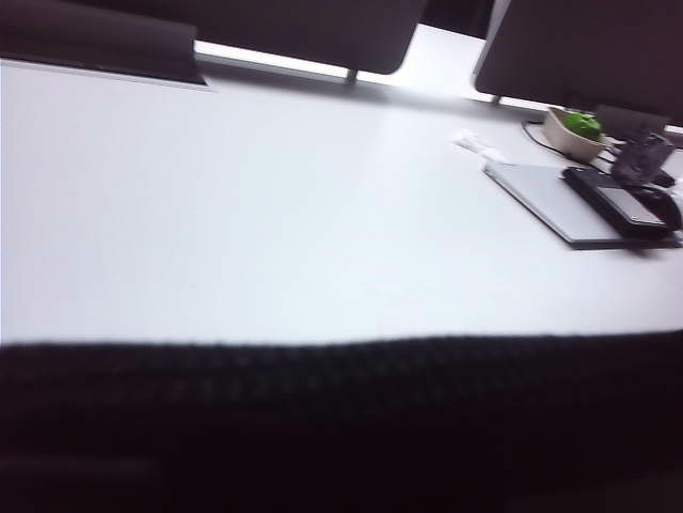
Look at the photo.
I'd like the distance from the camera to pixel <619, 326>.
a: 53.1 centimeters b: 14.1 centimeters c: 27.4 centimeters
a
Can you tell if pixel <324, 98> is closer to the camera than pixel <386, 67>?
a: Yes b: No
a
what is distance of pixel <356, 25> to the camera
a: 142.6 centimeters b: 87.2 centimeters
b
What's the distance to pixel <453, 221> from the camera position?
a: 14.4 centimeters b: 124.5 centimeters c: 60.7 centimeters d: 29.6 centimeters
c
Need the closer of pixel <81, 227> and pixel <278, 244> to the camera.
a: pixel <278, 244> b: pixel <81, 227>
b
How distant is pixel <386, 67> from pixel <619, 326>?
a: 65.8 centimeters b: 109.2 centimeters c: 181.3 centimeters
a
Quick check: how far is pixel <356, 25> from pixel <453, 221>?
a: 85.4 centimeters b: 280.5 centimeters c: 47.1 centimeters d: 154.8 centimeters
c
